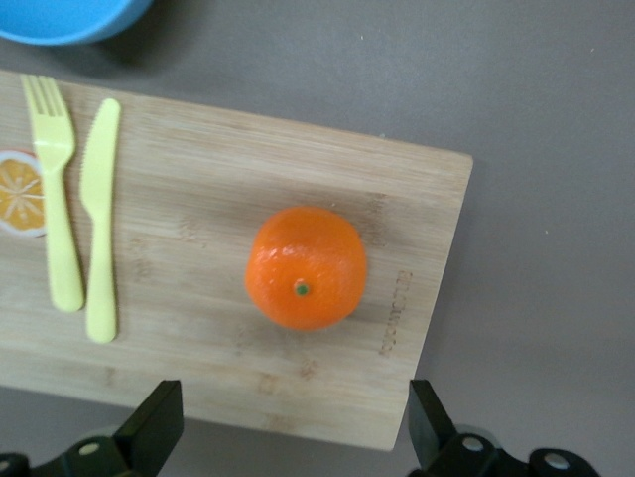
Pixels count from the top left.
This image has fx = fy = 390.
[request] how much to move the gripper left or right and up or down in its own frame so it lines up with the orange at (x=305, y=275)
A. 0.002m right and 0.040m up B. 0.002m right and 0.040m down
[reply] A
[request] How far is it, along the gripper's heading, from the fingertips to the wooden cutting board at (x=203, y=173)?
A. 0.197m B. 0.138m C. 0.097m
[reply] C
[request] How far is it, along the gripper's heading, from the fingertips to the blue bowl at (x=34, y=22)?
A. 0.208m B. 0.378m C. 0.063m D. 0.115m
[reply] C
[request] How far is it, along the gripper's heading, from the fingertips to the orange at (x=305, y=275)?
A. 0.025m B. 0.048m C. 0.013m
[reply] B
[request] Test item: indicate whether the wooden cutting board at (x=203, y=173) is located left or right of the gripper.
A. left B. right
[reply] A
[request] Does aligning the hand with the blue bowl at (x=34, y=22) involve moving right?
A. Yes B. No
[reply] B
